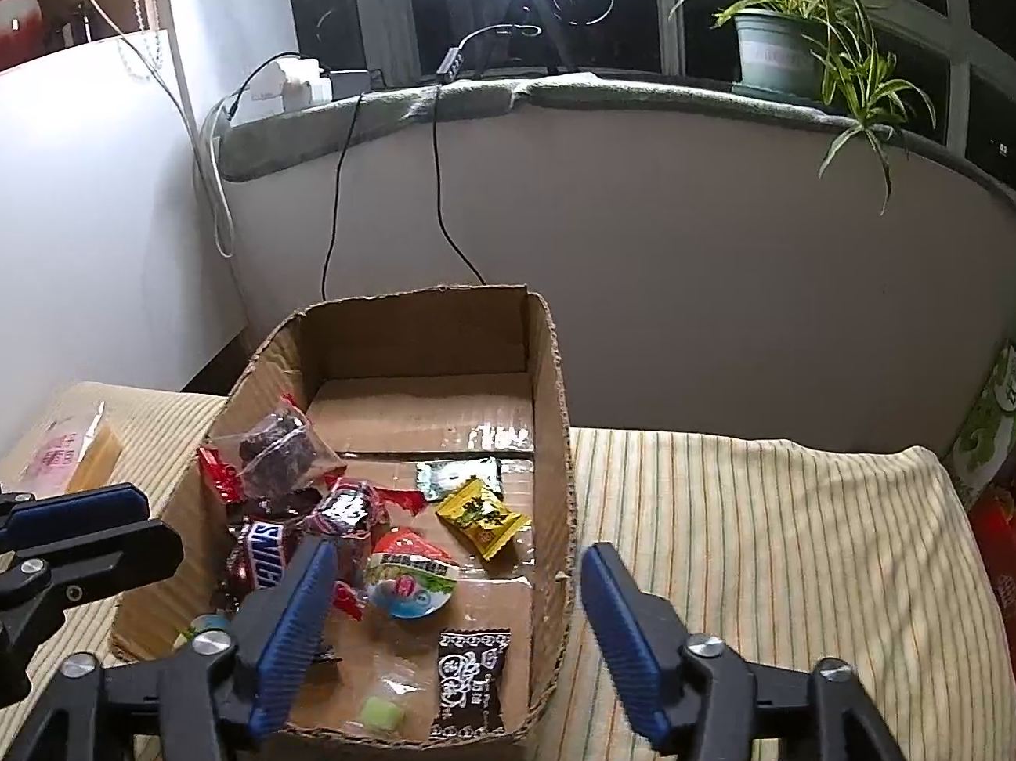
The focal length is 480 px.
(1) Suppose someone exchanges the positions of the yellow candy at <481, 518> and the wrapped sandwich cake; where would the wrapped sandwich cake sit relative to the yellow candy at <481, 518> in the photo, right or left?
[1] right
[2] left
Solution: [1]
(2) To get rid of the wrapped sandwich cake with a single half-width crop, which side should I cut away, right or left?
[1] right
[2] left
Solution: [2]
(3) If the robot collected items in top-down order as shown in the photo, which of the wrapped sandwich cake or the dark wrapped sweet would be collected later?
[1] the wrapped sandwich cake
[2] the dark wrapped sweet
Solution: [2]
